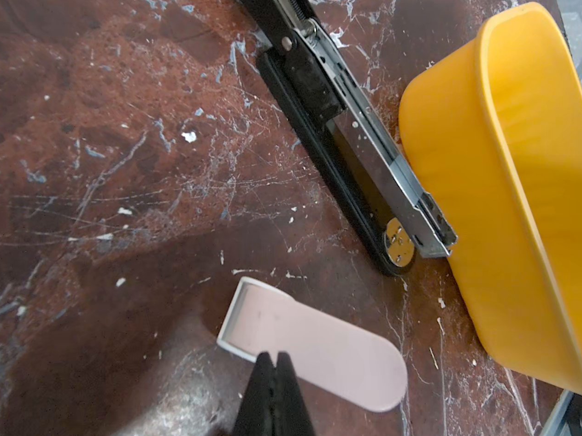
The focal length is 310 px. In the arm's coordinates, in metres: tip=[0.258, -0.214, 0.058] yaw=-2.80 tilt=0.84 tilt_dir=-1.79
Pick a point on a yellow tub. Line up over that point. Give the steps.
Yellow tub: at (504, 153)
Going straight down, the gripper lands at: (231, 350)
Gap right in the image ≈ 0.130 m
Gap up in the image ≈ 0.083 m
Image right, in the arm's axes = (cos(yaw), sin(yaw)) = (cos(-2.80), sin(-2.80)) = (-0.942, -0.335)
Image up, in the arm's axes = (-sin(yaw), cos(yaw)) = (0.335, -0.942)
Move = gap right × image right + gap up × image up = 0.130 × (-0.942, -0.335) + 0.083 × (0.335, -0.942) = (-0.095, -0.122) m
Target = tip + move = (0.258, -0.214) + (-0.095, -0.122) = (0.163, -0.336) m
Distance to move = √((-0.095)² + (-0.122)²) = 0.155 m
Already lined up (within 0.02 m)? 0.155 ≥ 0.02, so no
